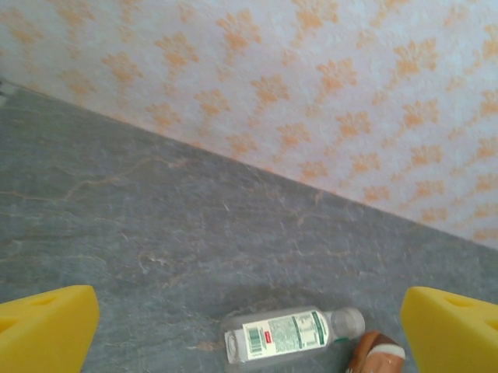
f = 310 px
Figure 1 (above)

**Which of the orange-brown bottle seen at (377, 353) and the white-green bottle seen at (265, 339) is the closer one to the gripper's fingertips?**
the white-green bottle

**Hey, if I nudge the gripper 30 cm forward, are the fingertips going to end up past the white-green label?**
yep

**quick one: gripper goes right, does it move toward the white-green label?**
yep

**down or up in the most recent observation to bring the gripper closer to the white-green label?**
down

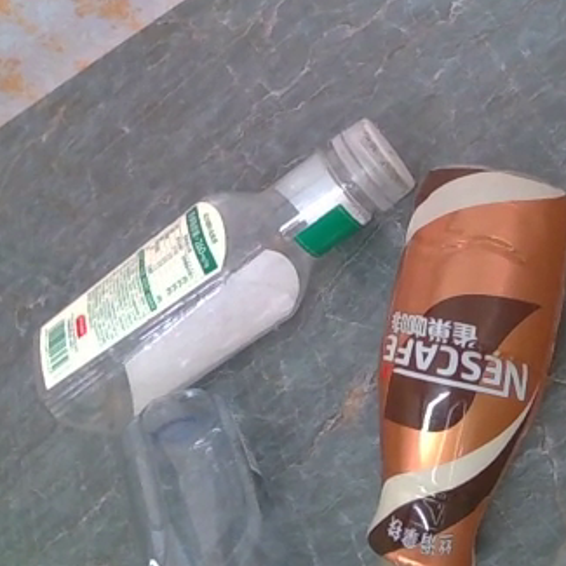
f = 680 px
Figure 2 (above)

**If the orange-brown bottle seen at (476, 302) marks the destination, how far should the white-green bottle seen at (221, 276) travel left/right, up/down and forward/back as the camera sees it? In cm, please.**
9.1 cm right, 0.1 cm down and 7.5 cm back

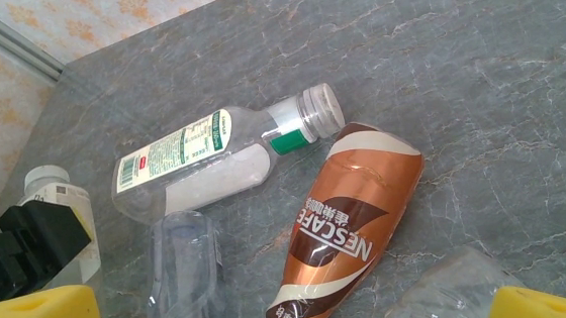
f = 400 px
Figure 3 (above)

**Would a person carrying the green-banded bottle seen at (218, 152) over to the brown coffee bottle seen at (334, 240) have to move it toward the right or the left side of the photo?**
right

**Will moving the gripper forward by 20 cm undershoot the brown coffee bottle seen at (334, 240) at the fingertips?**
nope

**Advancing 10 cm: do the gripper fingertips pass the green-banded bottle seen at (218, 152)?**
nope

